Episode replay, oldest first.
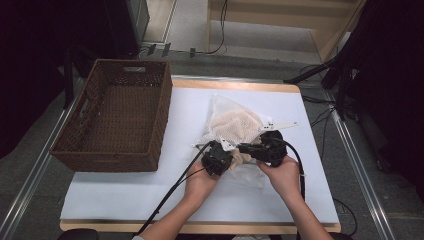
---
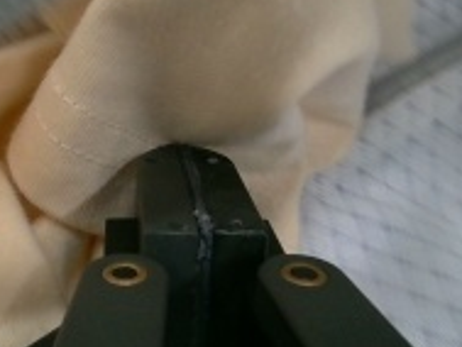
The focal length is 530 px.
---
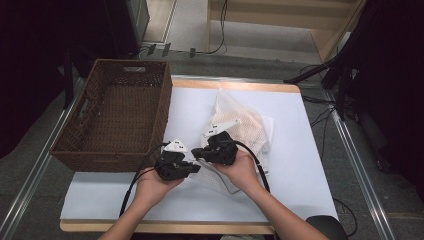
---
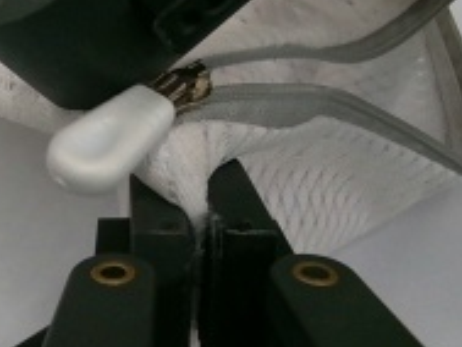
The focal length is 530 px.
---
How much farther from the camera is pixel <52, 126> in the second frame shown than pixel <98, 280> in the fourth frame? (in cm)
3.5
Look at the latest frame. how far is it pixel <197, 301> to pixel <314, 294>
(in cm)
2.5
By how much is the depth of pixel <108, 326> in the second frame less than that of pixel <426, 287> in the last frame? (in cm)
14.5
